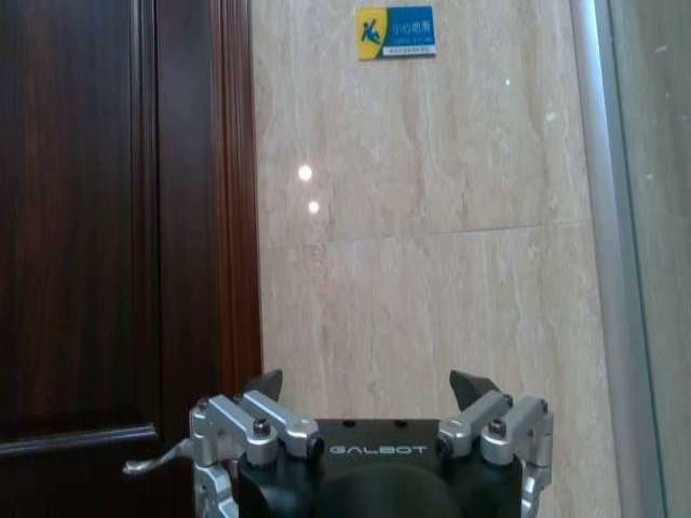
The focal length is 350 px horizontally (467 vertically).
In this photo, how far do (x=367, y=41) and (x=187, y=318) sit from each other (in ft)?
1.437

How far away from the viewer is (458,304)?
1.658ft

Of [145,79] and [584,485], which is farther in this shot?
[145,79]

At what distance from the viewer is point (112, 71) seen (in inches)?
23.84

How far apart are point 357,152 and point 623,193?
1.242ft

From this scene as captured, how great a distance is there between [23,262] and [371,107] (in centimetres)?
59.7

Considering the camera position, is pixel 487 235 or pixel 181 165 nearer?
pixel 487 235

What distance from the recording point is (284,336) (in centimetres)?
49.3

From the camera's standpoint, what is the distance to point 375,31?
53.3 centimetres

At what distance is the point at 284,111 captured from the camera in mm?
518

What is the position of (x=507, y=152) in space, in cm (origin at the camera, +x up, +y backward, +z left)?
(12.7, -52.8, -24.0)

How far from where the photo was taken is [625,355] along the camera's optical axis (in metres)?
0.482

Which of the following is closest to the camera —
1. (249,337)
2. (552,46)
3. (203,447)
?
(203,447)

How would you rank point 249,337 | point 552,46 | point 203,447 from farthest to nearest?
point 552,46 → point 249,337 → point 203,447

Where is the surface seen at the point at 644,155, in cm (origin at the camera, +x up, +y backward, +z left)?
(11.3, -48.2, -40.7)

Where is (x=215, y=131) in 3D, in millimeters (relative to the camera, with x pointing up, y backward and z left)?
(144, -501, 190)

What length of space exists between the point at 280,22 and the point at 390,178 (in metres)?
0.243

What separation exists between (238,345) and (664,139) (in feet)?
1.983

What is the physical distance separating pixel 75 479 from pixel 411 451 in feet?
2.139

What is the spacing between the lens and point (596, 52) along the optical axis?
52.0cm

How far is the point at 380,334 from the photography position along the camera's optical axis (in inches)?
19.60

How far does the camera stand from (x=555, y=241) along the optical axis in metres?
0.519

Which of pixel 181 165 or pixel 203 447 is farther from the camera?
pixel 181 165
